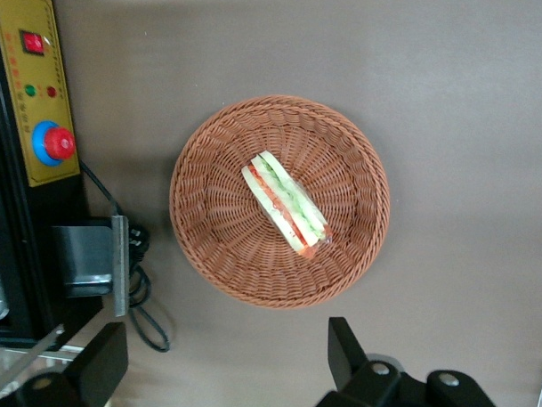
sandwich position in the image ... (287, 205)
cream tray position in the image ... not found
the red button at pixel (61, 143) range from camera (inches) ... 18
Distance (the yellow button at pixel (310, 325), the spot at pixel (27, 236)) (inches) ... not found
point-to-point distance the round reddish-brown basket at pixel (218, 233)–the spot at pixel (163, 221) (inches) ... 4
